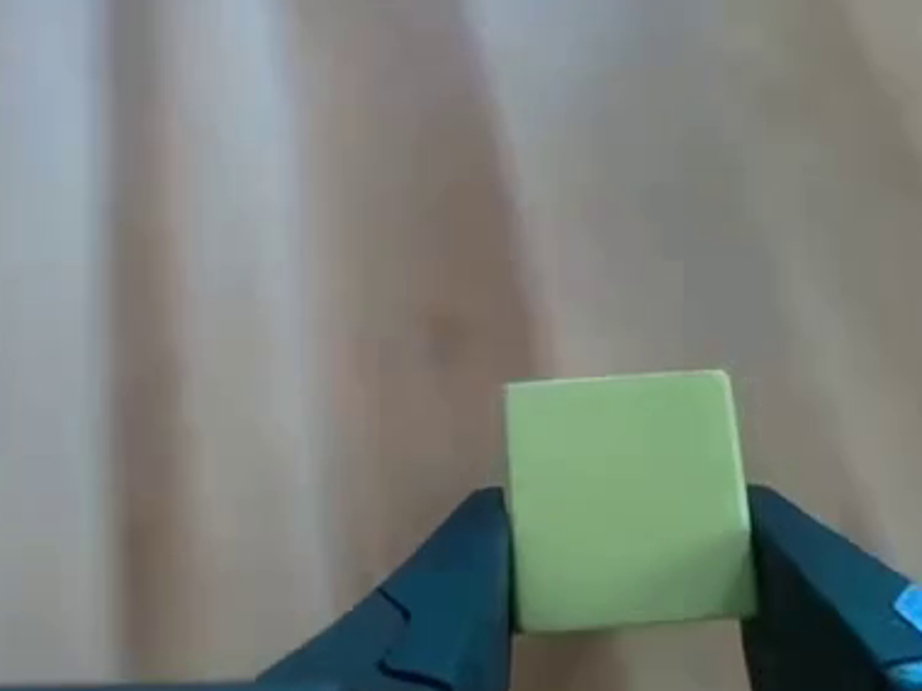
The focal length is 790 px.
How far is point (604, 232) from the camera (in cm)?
15.1
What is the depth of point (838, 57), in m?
0.155
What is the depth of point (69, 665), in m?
0.142
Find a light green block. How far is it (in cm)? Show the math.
Location: (628, 504)
Opposite edges: (620, 378), (636, 623)
Size in the image = √((636 - 620)² + (623 - 378)²) = 246 px
Real size ≈ 2.9 cm
Distance = focal length · real size / size in the image = 790 · 2.9 / 246 = 9.3 cm
